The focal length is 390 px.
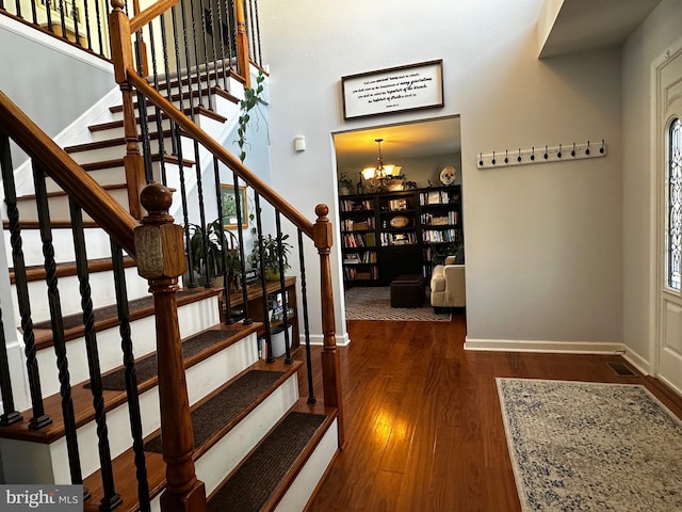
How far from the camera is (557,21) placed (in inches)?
98.7

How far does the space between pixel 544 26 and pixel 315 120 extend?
6.30 feet

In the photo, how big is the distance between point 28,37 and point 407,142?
4429mm

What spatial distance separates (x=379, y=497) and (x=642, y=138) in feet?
9.25

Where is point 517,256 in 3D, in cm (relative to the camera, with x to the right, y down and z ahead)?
(146, 0, 323)

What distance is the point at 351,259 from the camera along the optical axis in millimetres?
7461

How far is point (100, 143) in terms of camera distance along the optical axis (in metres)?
2.55

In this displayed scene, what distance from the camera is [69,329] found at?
139cm

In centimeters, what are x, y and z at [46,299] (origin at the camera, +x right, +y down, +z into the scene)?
(-114, 17, 151)

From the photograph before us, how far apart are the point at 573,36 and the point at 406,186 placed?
4.53 meters

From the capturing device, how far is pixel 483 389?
8.54ft

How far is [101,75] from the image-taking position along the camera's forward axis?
3.00 m

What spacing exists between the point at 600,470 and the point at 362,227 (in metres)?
5.88

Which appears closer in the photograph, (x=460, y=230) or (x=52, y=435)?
(x=52, y=435)

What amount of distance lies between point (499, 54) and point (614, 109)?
37.8 inches

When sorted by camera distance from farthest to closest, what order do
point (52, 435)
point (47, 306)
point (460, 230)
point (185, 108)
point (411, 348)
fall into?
point (460, 230), point (411, 348), point (185, 108), point (47, 306), point (52, 435)

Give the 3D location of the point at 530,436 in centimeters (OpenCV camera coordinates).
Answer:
(98, 94, 202)

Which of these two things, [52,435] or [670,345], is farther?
[670,345]

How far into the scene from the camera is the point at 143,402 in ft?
4.55

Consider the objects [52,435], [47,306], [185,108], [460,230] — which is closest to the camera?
[52,435]

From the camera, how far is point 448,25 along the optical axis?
321 cm

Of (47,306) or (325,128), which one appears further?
(325,128)

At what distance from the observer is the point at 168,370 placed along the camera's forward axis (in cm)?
90
